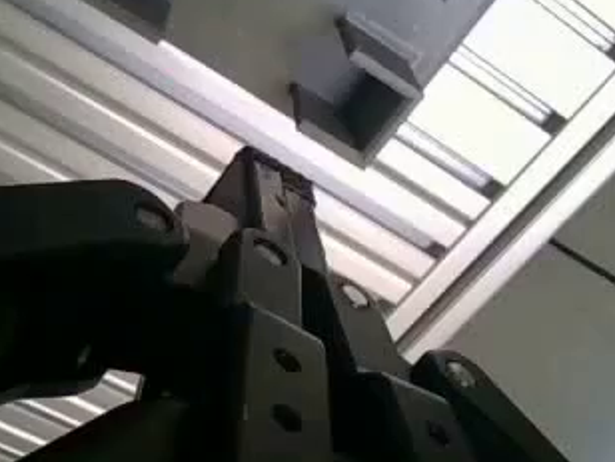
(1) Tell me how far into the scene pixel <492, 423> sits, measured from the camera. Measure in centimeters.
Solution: about 10.9 centimeters
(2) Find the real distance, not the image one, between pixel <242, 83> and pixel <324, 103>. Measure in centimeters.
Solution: about 3.6 centimeters
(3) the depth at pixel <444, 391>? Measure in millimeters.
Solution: about 114 millimeters
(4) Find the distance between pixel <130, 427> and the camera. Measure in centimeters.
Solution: about 8.1 centimeters
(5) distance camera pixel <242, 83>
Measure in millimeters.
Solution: about 333 millimeters
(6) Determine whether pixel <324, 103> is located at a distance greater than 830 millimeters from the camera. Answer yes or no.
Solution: no
